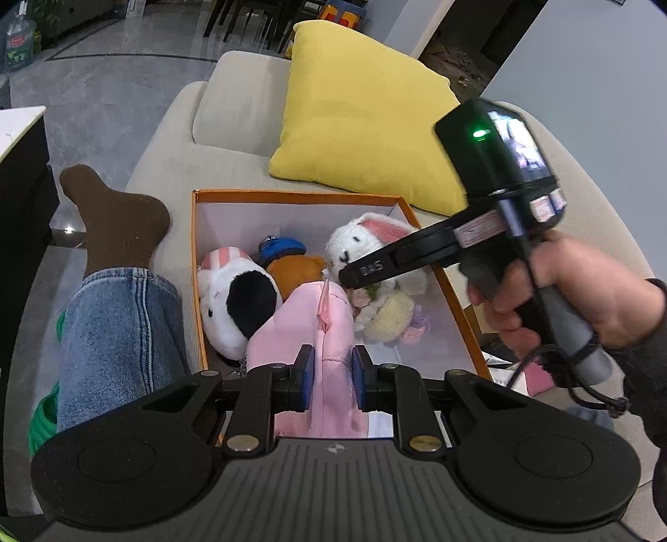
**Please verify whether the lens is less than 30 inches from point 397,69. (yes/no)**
Yes

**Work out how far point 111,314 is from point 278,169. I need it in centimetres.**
32.4 centimetres

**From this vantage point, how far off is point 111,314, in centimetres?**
20.3 centimetres

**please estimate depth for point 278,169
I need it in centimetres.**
44.3 centimetres

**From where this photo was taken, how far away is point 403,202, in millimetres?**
326 millimetres

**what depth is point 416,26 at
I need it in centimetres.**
132.6 centimetres

